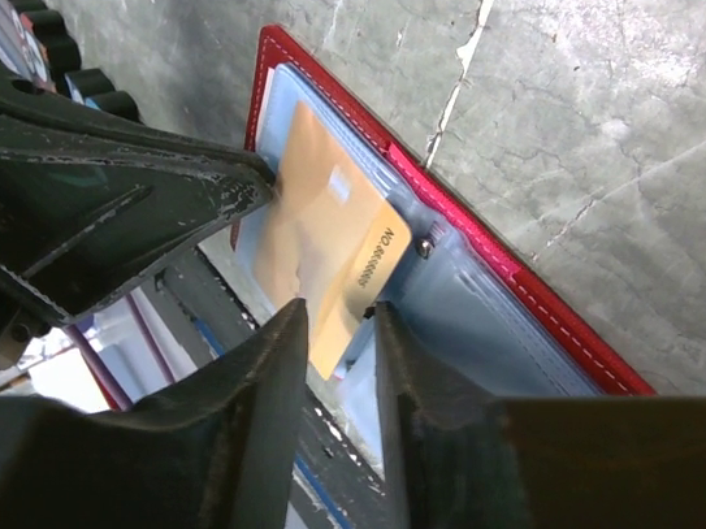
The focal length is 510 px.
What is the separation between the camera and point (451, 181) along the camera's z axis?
0.392 feet

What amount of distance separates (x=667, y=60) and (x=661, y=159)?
16 mm

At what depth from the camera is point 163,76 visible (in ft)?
0.736

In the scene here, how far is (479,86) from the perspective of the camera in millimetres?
103

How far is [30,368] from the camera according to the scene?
2.268 feet

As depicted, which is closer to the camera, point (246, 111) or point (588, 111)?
point (588, 111)

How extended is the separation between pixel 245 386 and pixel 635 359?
7.6cm

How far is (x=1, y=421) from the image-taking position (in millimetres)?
33

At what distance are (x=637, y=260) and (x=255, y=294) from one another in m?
0.179

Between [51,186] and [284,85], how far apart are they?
0.255 ft

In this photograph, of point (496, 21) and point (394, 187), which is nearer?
point (496, 21)

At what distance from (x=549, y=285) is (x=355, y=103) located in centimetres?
6.7

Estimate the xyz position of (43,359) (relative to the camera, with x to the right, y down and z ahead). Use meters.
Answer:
(-0.418, 0.128, 0.694)

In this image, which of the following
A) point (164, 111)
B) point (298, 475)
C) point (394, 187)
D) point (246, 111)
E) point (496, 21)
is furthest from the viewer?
point (298, 475)

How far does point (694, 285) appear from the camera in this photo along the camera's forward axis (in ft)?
0.284

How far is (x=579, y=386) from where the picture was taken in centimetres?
10.8

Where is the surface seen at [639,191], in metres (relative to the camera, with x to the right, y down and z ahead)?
(0.050, -0.013, 0.087)

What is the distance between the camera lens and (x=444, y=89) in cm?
11.1

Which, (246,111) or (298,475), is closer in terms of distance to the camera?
(246,111)

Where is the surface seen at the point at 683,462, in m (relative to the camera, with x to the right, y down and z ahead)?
(0.020, 0.012, 0.031)

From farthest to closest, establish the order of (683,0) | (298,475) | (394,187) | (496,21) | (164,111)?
(298,475), (164,111), (394,187), (496,21), (683,0)

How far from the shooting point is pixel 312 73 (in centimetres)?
14.0

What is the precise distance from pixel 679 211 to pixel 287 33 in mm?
111
